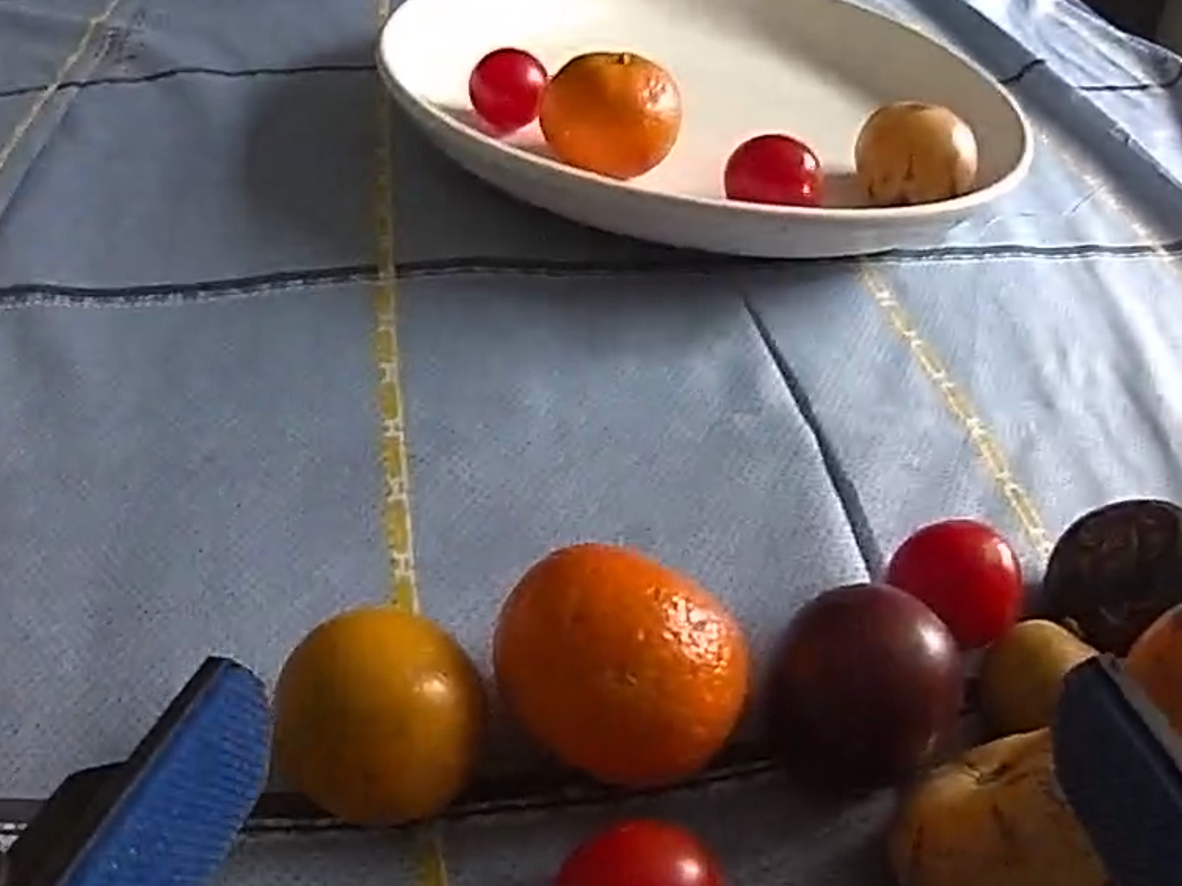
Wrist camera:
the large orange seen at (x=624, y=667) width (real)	4.4 cm
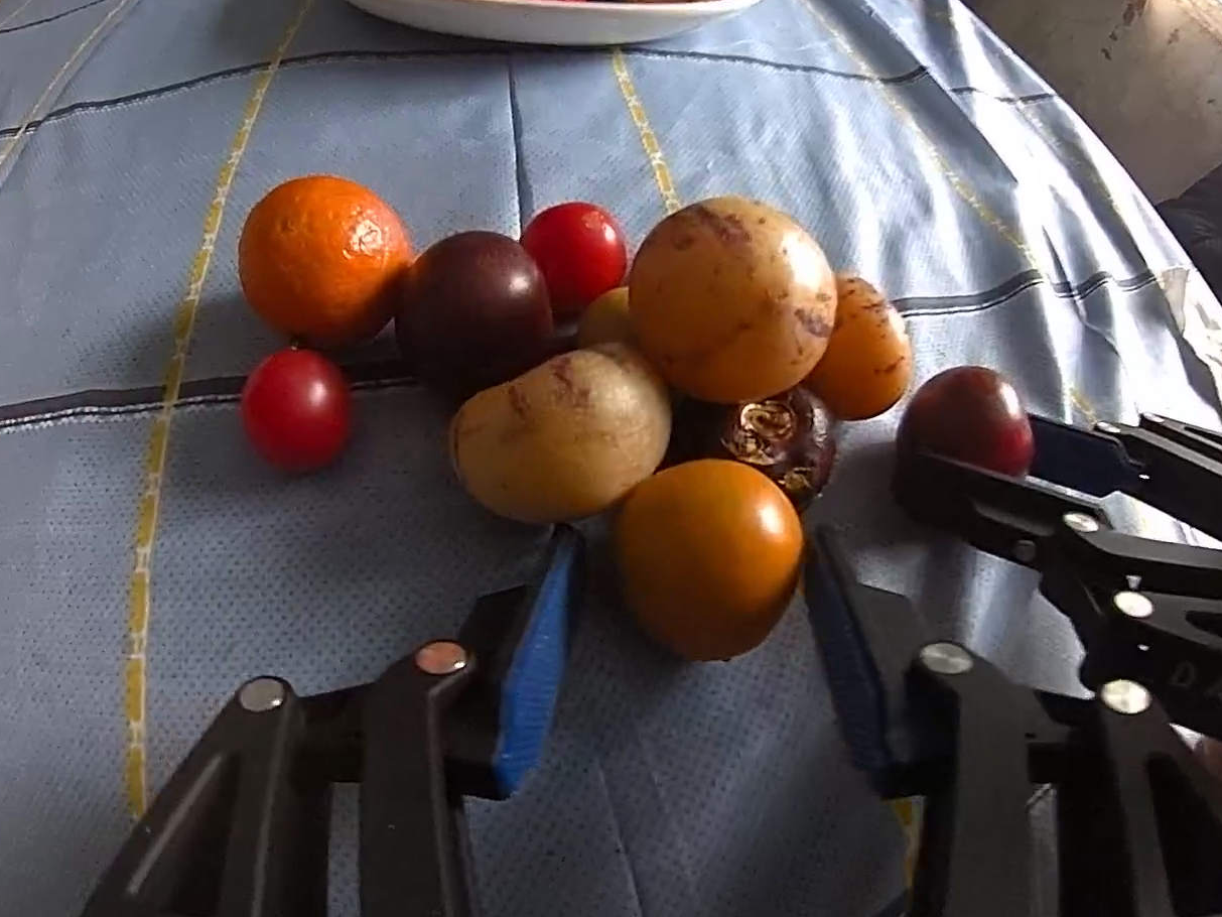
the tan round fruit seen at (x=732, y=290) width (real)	4.2 cm
